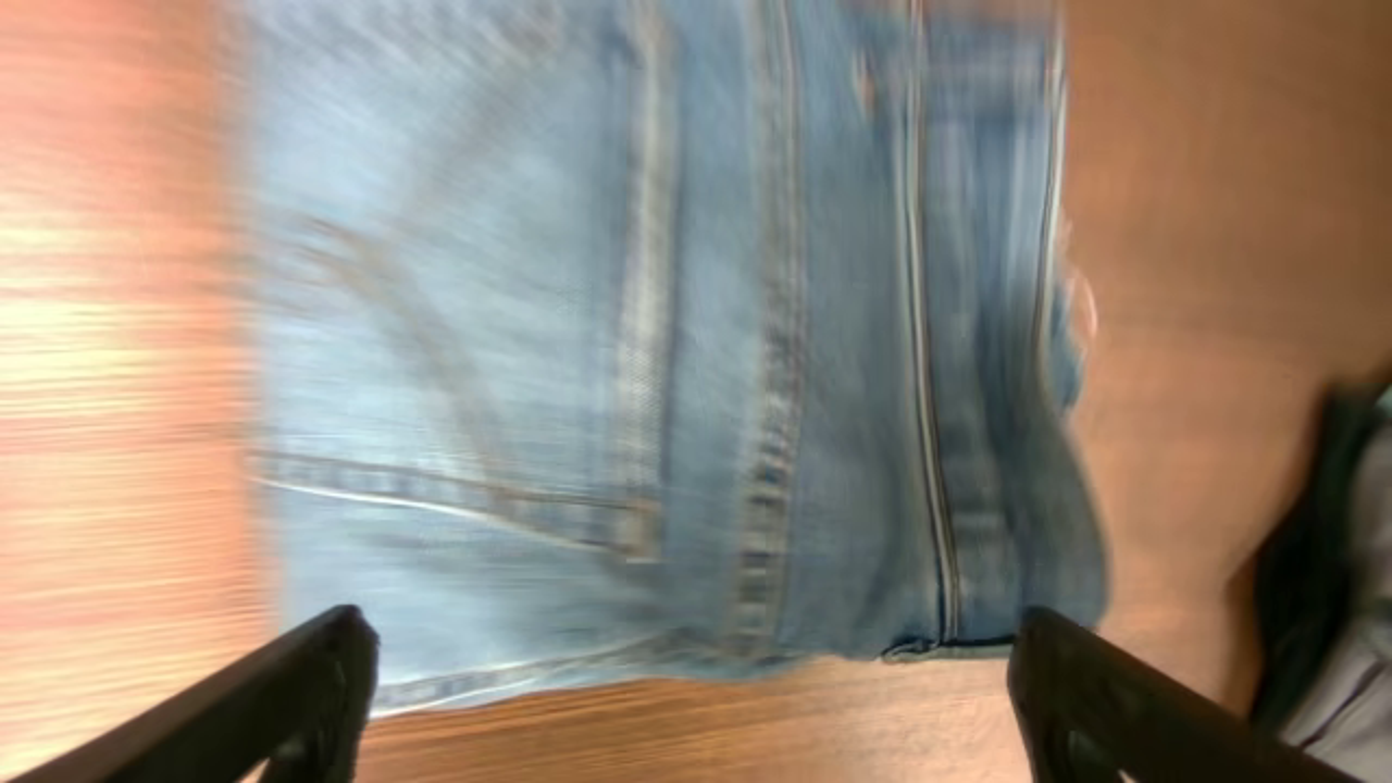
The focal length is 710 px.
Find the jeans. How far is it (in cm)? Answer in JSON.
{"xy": [668, 383], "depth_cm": 25.4}
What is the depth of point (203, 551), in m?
0.212
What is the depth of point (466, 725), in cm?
24.5
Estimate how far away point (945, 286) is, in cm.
28.9
